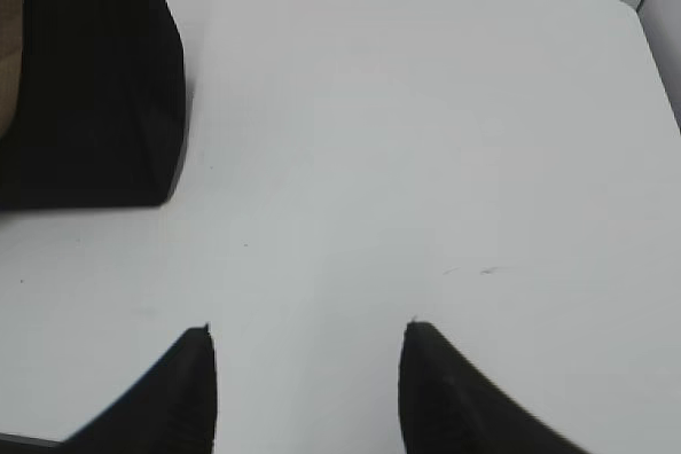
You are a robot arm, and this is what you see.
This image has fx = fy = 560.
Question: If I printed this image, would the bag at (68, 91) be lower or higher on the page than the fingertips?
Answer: higher

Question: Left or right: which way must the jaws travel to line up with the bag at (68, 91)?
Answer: left

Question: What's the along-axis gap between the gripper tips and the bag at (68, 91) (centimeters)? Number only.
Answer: 25.8

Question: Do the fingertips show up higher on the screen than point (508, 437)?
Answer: yes

